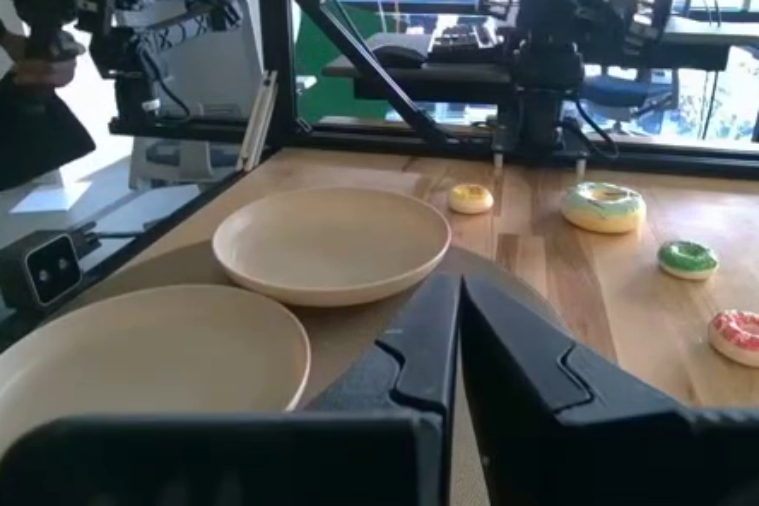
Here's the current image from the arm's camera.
To line up the gripper with the pink mini donut @ x=749, y=337, which way, right or left, should the pink mini donut @ x=749, y=337 be moved in the camera's view?
left

If the robot collected items in top-down order as shown in the photo, which of the green mini donut @ x=688, y=258 or the pink mini donut @ x=749, y=337 would be collected earlier?
the green mini donut

If the pink mini donut @ x=749, y=337 were shoved to the left across the picture, would it head toward the edge or the middle?
the middle

